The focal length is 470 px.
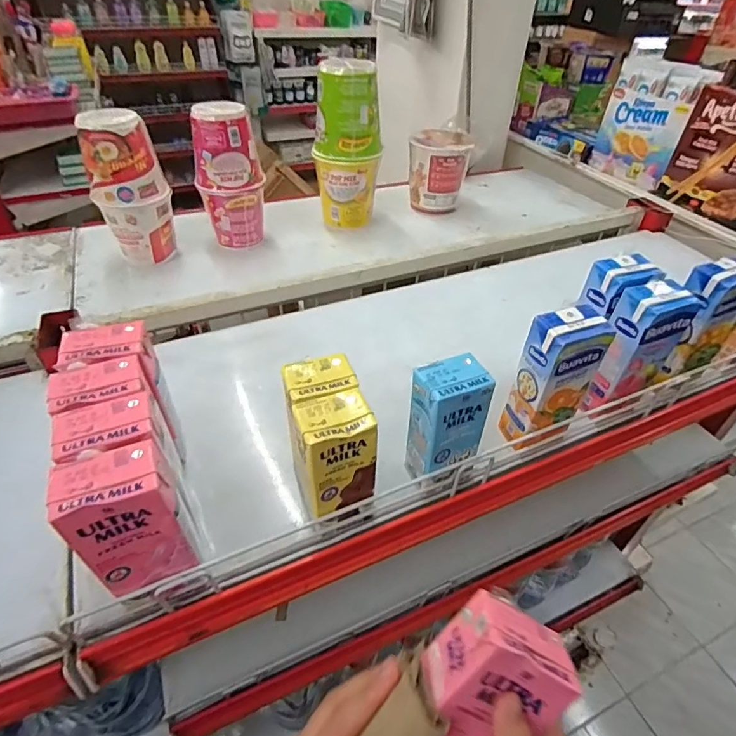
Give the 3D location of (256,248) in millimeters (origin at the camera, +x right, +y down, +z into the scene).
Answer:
(-170, -182, 720)

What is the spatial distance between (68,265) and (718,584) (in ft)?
6.405

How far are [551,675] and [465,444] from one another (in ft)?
0.571

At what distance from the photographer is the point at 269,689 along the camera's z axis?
1.663ft

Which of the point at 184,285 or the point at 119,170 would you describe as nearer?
the point at 119,170

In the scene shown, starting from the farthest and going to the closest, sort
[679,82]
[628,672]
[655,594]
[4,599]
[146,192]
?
[655,594], [628,672], [679,82], [146,192], [4,599]

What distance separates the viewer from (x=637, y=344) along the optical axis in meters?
0.396

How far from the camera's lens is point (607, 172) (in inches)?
37.62

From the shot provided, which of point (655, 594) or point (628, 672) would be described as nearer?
point (628, 672)

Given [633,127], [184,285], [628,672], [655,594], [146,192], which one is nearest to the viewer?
[146,192]

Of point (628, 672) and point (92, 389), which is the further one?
point (628, 672)

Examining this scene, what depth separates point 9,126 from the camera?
4.205 feet

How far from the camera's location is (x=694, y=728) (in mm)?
1221

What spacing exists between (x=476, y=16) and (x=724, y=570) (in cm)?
175.8

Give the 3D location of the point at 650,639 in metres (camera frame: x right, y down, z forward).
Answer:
(0.856, 0.822, 1.390)

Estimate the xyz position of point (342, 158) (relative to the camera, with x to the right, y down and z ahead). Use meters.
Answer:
(-0.037, -0.301, 0.681)

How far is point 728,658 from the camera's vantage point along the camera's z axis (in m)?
1.411

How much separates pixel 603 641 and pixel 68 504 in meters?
1.626

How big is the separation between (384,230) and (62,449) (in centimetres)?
62.1

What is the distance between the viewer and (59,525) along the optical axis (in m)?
0.245

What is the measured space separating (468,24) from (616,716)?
1722 millimetres

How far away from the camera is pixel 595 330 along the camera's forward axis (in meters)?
0.353

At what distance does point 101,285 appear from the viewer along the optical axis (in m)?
0.634
